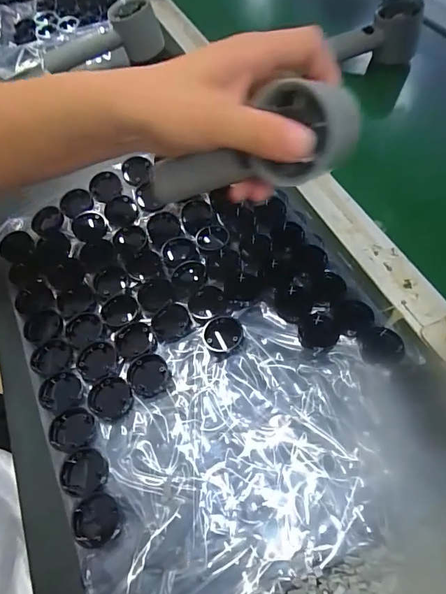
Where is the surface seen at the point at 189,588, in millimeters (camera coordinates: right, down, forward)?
(-19, 164, 219)

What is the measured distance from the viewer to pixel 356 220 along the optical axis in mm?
362

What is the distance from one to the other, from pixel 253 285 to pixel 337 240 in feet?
0.29

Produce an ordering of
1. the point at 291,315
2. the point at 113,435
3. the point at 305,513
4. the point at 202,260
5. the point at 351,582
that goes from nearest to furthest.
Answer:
1. the point at 351,582
2. the point at 305,513
3. the point at 113,435
4. the point at 291,315
5. the point at 202,260

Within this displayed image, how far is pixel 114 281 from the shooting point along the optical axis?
0.34 meters

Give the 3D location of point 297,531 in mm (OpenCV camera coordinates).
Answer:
(45, 141, 232)

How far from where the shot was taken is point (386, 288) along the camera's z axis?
320 millimetres

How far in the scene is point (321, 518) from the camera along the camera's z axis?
0.766 feet

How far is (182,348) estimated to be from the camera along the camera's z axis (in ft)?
0.98

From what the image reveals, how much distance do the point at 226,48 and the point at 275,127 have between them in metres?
0.06

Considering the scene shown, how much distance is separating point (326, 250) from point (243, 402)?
152mm

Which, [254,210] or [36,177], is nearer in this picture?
[36,177]

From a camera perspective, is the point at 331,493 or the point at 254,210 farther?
the point at 254,210

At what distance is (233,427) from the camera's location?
269 millimetres

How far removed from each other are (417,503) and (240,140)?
0.24 metres

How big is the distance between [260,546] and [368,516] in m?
0.07

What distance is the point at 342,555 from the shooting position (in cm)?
21.9

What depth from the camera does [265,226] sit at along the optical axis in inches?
14.14

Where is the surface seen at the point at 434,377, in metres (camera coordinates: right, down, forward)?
(0.150, 0.056, 0.272)

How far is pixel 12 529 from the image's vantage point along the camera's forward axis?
35.8cm

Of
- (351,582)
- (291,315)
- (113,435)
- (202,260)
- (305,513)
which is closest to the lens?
(351,582)

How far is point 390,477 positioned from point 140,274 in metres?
0.24
